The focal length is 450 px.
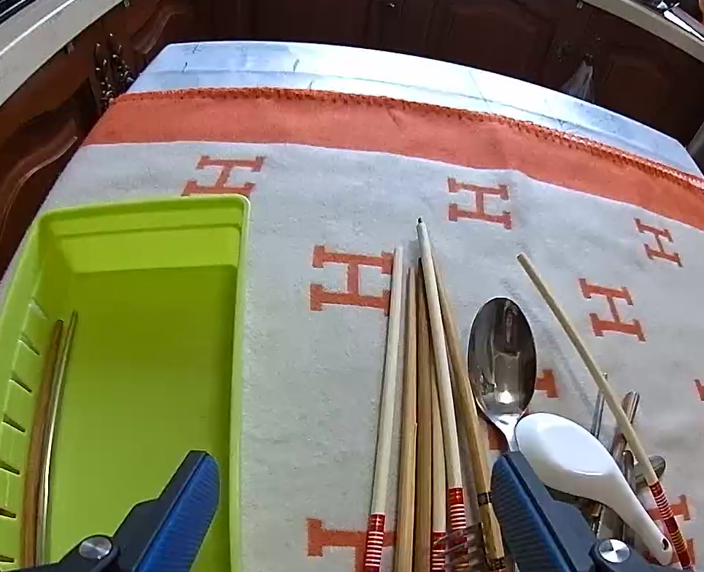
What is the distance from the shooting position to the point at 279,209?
0.900 ft

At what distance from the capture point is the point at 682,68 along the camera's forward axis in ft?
2.315

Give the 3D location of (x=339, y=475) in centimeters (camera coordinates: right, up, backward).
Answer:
(-0.5, -8.2, -18.3)

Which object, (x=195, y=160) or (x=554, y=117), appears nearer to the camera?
(x=195, y=160)

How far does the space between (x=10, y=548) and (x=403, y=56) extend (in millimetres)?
527

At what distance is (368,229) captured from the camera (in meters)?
0.273

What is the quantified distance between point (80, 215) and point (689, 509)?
37.9 centimetres

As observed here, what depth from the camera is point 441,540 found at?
0.165m

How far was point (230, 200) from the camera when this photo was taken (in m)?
0.211

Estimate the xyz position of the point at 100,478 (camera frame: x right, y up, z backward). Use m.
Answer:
(-0.114, -0.083, -0.164)

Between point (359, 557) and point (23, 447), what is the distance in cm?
16.2

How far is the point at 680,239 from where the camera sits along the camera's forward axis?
33.1cm

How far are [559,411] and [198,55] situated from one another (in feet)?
1.513

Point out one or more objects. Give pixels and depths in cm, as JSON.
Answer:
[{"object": "lime green utensil tray", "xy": [148, 375], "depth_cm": 19.8}]

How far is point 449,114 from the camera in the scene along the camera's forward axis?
0.369 m

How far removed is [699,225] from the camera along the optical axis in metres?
0.354

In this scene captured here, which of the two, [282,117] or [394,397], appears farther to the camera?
[282,117]

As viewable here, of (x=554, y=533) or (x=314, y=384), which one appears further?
(x=314, y=384)
